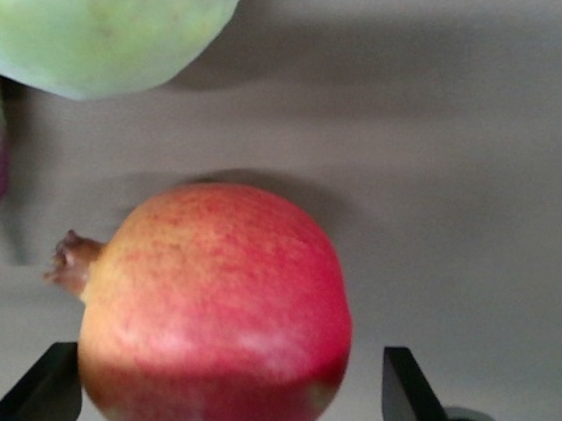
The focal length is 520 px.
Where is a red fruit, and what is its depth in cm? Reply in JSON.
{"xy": [215, 337], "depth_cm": 11.2}
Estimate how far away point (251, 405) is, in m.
0.11
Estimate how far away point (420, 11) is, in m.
0.15
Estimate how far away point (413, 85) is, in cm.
16.0
